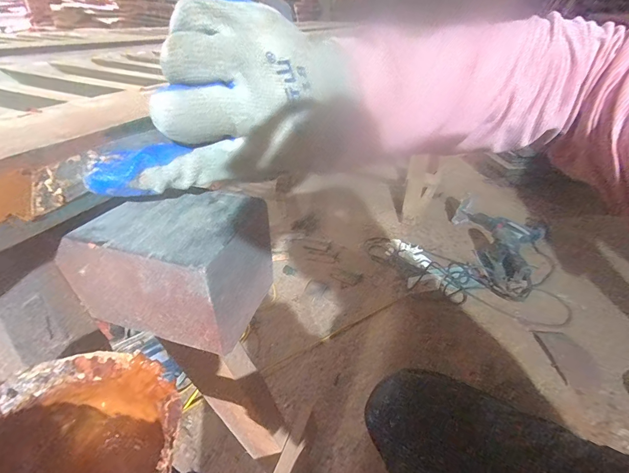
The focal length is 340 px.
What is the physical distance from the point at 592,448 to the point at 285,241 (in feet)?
3.46

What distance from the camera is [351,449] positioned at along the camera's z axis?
0.73 meters

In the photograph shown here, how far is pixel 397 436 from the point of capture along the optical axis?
48.7 centimetres

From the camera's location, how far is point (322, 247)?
128.4cm

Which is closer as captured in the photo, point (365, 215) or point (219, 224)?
point (219, 224)

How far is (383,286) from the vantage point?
3.663ft

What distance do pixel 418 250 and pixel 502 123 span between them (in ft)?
3.32

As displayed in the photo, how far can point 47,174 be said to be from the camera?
14.6 cm

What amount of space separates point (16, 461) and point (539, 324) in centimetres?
117.8

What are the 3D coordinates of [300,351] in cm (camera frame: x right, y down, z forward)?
(-3.9, 31.7, 92.6)

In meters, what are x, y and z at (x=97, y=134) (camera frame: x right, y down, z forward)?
(-0.105, -0.049, 0.162)

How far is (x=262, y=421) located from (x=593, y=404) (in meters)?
0.83

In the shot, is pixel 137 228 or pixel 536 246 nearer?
pixel 137 228

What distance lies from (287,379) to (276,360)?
6.3cm

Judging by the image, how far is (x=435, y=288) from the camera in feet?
3.64

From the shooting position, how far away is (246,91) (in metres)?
0.15

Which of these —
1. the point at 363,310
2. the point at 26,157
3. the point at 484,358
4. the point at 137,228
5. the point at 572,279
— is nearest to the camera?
the point at 26,157

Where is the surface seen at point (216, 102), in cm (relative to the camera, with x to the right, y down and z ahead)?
(-4.3, -5.9, 14.9)

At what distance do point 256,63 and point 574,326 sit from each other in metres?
1.22

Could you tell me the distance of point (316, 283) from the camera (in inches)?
44.58

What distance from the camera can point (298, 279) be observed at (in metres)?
1.14

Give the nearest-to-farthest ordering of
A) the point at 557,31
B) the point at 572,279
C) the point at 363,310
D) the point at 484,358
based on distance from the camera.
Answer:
the point at 557,31, the point at 484,358, the point at 363,310, the point at 572,279

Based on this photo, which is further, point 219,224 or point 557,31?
point 557,31
